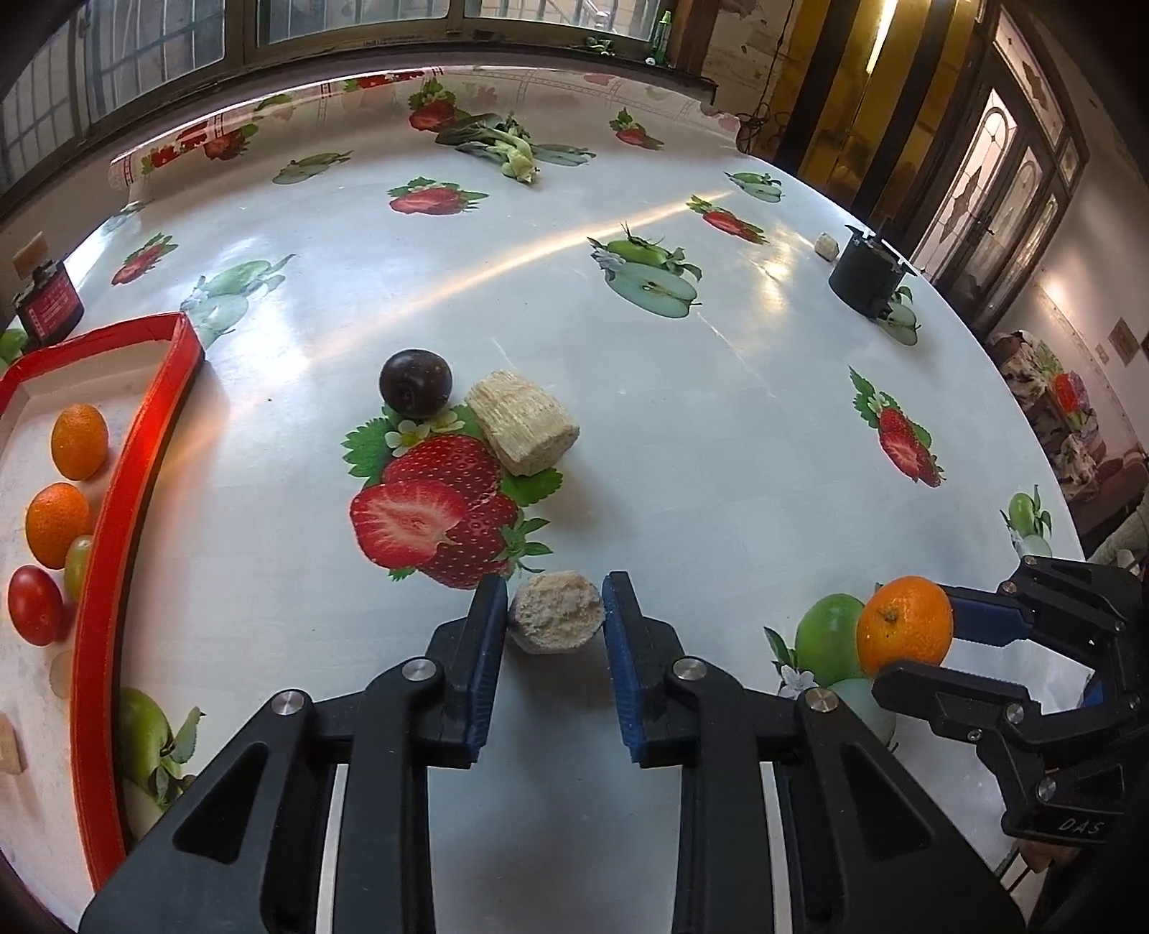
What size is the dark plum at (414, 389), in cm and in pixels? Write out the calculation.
Real size ~ 2.7 cm
Edge pixels: (409, 420), (421, 349)
Apparent size = sqrt((421 - 409)**2 + (420 - 349)**2) = 72 px
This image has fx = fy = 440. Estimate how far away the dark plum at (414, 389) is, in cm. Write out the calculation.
Distance from the camera = focal length * real size / apparent size = 440 * 2.7 / 72 = 16.5 cm
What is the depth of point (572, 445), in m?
0.170
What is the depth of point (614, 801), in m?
0.102
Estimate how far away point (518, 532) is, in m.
0.147
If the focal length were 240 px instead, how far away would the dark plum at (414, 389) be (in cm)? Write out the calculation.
Distance from the camera = focal length * real size / apparent size = 240 * 2.7 / 72 = 9.0 cm
